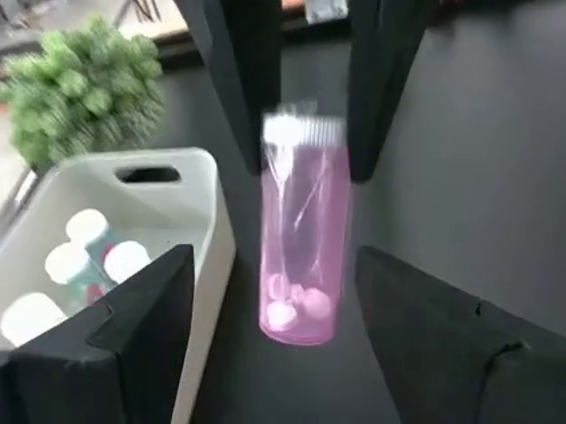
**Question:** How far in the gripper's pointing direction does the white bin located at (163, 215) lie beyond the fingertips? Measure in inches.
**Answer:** Approx. 9.0 in.

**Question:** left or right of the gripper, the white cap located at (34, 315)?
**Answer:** From what I can see, left.

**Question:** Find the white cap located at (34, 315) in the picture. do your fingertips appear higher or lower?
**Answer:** In the picture, the fingertips appear higher than the white cap located at (34, 315).

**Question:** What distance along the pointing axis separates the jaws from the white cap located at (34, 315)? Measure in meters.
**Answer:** That'd be 0.122 m.

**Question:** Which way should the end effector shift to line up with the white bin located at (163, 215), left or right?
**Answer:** The answer is left.

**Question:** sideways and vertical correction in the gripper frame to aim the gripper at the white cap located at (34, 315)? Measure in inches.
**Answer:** The alignment correction needed for the white cap located at (34, 315) in the end effector's frame is 5.3 in to the left and 4.2 in down.

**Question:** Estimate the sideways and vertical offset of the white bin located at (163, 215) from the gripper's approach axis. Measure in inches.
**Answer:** Move the gripper 2.8 in to the left and 3.4 in down.

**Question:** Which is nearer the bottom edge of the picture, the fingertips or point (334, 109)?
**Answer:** The fingertips are closer to the bottom edge than point (334, 109).

